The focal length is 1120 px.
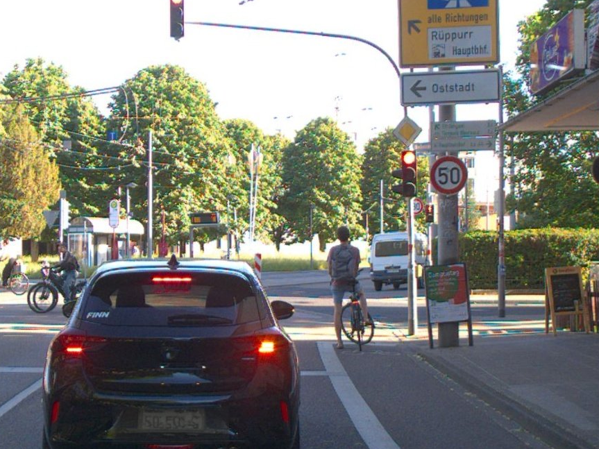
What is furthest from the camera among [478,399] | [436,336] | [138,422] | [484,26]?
[436,336]

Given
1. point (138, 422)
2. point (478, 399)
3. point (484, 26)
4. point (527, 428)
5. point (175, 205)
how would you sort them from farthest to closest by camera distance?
point (175, 205)
point (484, 26)
point (478, 399)
point (527, 428)
point (138, 422)

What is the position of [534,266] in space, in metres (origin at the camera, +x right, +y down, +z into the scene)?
(7.67, 1.34, 37.50)

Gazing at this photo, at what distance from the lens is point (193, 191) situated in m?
77.8

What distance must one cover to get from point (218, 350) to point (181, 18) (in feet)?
47.5

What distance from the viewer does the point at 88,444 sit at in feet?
22.6

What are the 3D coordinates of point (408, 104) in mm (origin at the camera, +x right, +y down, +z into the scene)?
(1702, -1795, 17819)

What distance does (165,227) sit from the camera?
7482cm

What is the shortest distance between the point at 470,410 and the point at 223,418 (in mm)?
4626

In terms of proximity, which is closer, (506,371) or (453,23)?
(506,371)

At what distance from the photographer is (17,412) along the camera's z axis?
1028 cm

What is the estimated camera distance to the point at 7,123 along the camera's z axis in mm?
62826

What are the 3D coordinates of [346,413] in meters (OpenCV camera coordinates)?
(0.44, 1.71, 10.63)

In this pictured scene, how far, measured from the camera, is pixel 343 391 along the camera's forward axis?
12.3 m

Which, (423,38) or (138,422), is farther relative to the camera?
(423,38)

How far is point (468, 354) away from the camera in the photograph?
15.4m

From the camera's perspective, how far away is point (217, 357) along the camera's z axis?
6.91m

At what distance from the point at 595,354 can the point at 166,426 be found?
9.26 m

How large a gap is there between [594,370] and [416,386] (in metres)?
2.01

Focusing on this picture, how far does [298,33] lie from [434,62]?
13.0ft

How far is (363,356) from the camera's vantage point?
16474 mm

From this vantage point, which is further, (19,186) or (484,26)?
(19,186)

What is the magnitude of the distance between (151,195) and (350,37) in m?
55.9
